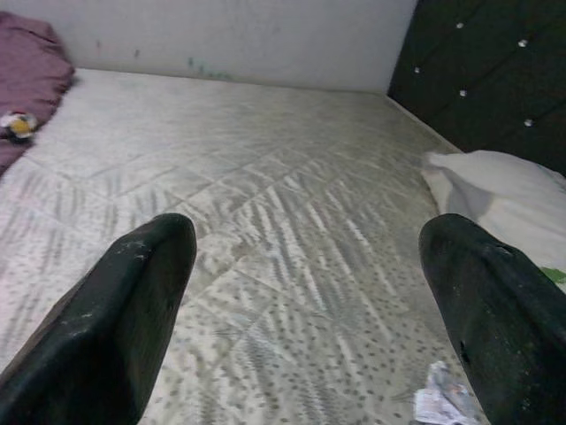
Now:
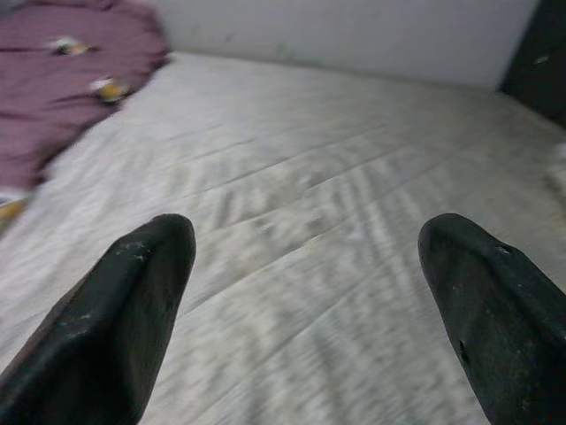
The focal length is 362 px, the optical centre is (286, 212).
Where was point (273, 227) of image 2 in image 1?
[205, 254]
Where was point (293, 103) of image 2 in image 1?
[207, 123]
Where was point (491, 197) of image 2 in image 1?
[379, 203]
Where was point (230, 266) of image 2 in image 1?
hidden
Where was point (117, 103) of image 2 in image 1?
[28, 139]
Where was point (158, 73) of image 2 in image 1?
[66, 99]
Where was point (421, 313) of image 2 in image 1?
[326, 312]
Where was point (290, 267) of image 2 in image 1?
[222, 289]
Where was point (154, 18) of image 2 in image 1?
[51, 34]
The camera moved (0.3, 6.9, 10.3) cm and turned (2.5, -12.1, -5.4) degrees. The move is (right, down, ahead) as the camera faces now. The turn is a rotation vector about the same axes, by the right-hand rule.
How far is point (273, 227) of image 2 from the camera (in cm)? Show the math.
In image 1: (205, 254)
Lens distortion: small
Corrected for the turn = (205, 254) rotated by (-2.5, 12.1, 5.4) degrees = (278, 265)
Parallax in y = 265 - 227 = 38 px
Pixels from centre = 265 - 212 = 53 px
Depth = (focal length × move down - pixels from centre × move ahead) / parallax = (362 × 6.9 - 53 × 10.3) / 38 = (2497.8 - 545.9) / 38 = 1951.9 / 38 = 51.4 cm
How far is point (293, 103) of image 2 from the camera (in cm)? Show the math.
In image 1: (207, 123)
Lens distortion: small
Corrected for the turn = (207, 123) rotated by (-2.5, 12.1, 5.4) degrees = (293, 138)
Parallax in y = 138 - 103 = 35 px
Pixels from centre = 138 - 212 = -74 px
Depth = (focal length × move down - pixels from centre × move ahead) / parallax = (362 × 6.9 - (-74) × 10.3) / 35 = (2497.8 - (-762.2)) / 35 = 3260 / 35 = 93.1 cm
